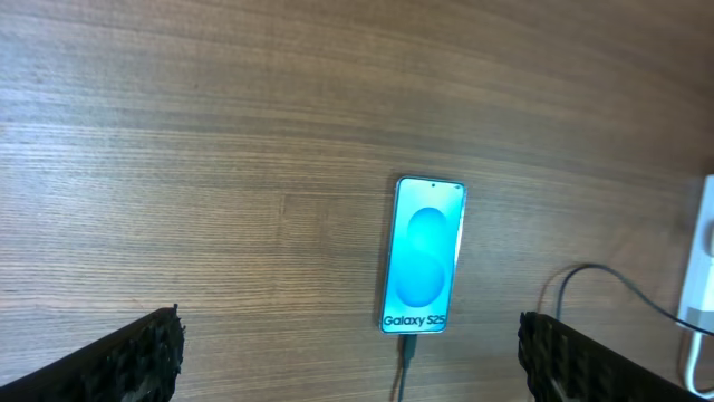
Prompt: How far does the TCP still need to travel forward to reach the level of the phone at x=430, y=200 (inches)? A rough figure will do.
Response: 9 in ahead.

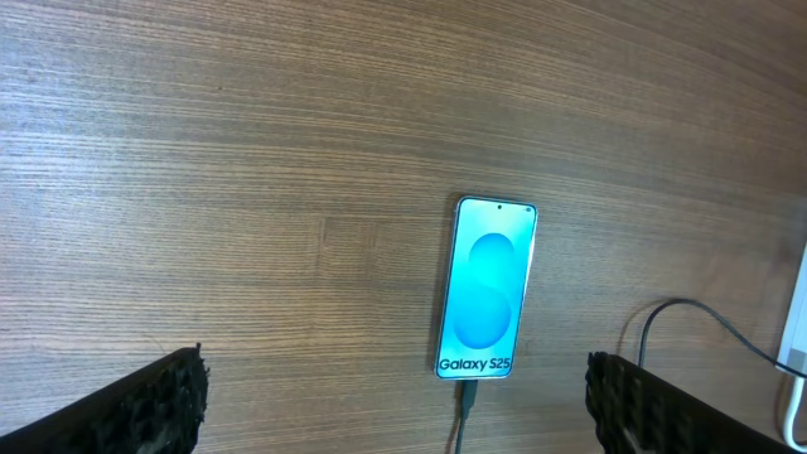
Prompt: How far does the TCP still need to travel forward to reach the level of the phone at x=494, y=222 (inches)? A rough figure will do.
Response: 9 in ahead.

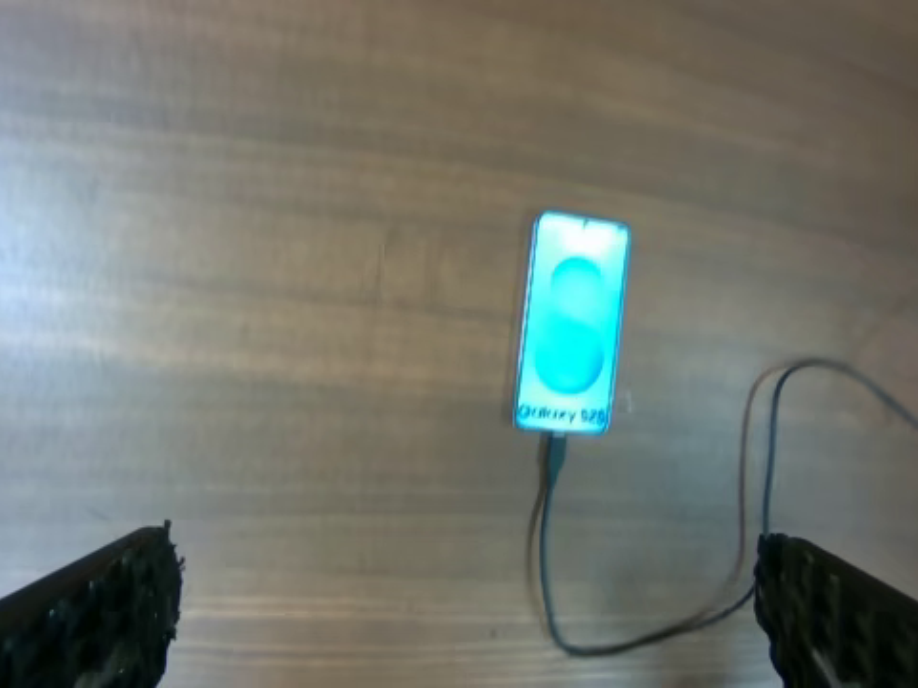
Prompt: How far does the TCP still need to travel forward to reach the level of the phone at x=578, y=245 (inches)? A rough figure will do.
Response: 13 in ahead.

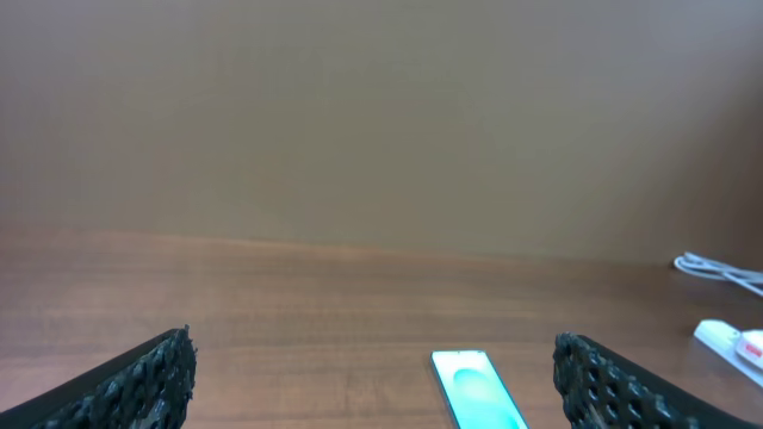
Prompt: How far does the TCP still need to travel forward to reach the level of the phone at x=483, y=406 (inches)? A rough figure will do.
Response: 7 in ahead.

